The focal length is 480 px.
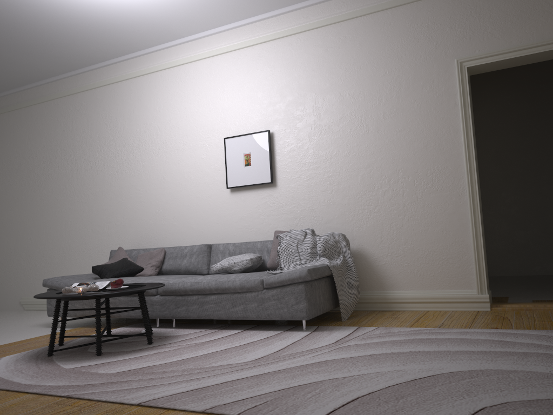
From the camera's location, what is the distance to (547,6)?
4063 millimetres

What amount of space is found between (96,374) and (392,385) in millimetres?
1729

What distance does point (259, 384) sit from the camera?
94.4 inches

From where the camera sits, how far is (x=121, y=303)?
448 cm

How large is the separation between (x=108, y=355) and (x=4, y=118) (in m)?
5.45

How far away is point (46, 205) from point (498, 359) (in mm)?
6211

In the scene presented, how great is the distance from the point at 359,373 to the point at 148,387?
3.58 feet

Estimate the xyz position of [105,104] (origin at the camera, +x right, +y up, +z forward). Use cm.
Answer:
(-249, 136, 626)

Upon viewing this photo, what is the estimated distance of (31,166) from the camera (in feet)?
22.5

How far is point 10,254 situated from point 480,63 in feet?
22.0

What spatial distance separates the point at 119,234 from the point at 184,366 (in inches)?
143

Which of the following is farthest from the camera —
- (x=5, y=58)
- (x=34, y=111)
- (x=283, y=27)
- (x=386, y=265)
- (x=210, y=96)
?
(x=34, y=111)

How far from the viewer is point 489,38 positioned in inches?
167

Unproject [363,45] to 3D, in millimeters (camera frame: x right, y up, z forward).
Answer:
(672, 1615, 4763)

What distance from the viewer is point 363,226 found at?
4.70 metres

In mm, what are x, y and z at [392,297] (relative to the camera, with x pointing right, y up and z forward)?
(912, -843, 4512)

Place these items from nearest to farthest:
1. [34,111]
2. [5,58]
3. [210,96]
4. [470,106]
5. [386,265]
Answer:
[470,106] < [386,265] < [210,96] < [5,58] < [34,111]

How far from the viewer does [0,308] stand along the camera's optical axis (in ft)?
23.1

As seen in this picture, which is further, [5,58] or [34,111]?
[34,111]

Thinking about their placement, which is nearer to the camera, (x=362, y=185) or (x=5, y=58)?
(x=362, y=185)

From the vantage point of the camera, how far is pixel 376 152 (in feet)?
15.3

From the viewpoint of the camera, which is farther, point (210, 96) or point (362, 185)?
point (210, 96)

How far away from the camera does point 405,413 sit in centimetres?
189
